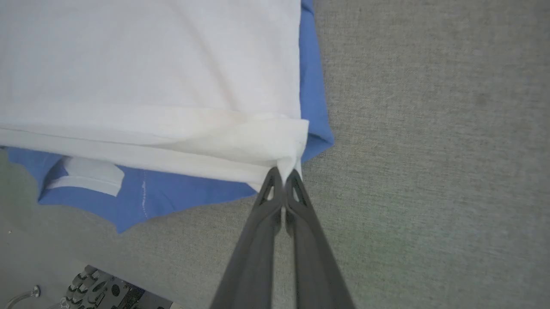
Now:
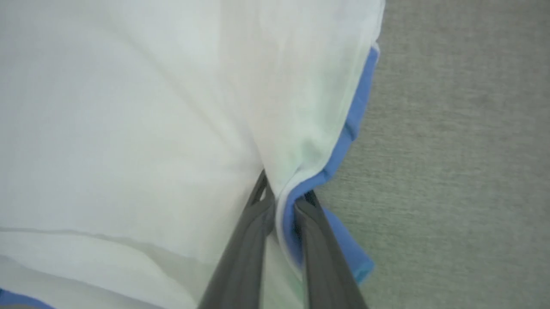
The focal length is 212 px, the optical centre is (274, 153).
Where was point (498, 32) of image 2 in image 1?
out of view
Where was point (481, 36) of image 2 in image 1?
out of view
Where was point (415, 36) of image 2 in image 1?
out of view
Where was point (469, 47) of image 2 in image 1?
out of view
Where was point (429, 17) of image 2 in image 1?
out of view
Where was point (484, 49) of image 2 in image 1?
out of view
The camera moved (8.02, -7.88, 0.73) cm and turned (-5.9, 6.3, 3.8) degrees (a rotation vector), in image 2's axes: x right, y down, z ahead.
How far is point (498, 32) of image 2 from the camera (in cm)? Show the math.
In image 1: out of view, so can't triangulate
Depth by eye: about 9.1 cm
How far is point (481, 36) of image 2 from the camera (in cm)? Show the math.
In image 1: out of view, so can't triangulate
Depth by eye: about 9.2 cm
